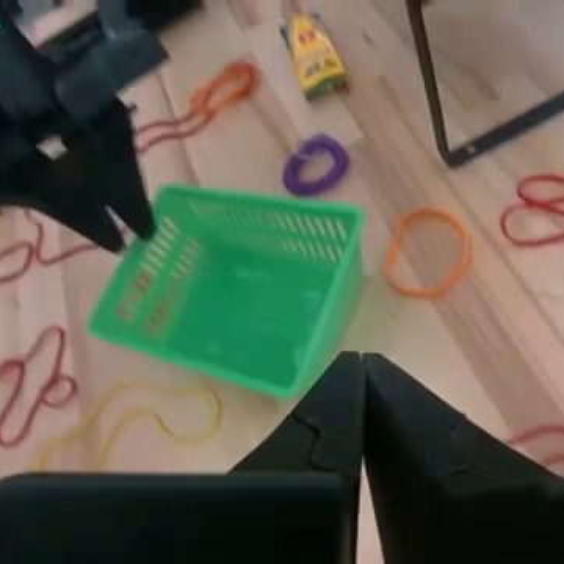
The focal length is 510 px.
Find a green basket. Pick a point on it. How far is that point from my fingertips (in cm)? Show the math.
Where the fingertips would meet: pixel (369, 372), depth: about 10.9 cm
Green basket: pixel (232, 292), depth: about 35.8 cm
Ahead = object depth - fingertip depth = 35.8 - 10.9 = 24.9 cm
Right of the fingertips: about -7.2 cm
Down from the fingertips: about -1.4 cm
Straight-line distance = sqrt(ahead^2 + right^2 + down^2) = sqrt(24.9^2 + (-7.2)^2 + (-1.4)^2) = 26.0 cm
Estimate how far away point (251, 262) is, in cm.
36.3
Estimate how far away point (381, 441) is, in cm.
8.3
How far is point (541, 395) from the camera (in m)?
0.263
